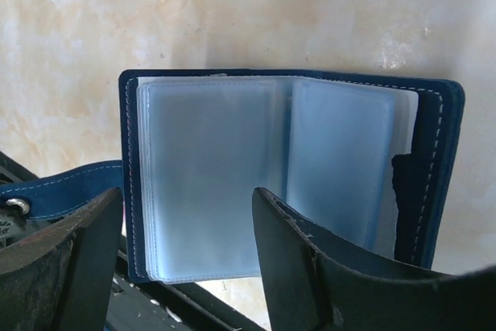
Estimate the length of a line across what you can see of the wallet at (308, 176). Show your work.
Physical size ≈ 12.0 cm
Opposite edges: (123, 176), (449, 176)
Apparent size = 449 − 123 = 326 px
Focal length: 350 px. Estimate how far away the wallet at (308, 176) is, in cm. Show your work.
Depth = focal length × physical size ÷ apparent size = 350 × 12.0 ÷ 326 = 12.9 cm
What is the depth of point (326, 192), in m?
0.13
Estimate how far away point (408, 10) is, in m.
0.13
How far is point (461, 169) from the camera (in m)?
0.12
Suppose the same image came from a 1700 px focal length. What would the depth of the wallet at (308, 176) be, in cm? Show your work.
Depth = focal length × physical size ÷ apparent size = 1700 × 12.0 ÷ 326 = 62.6 cm
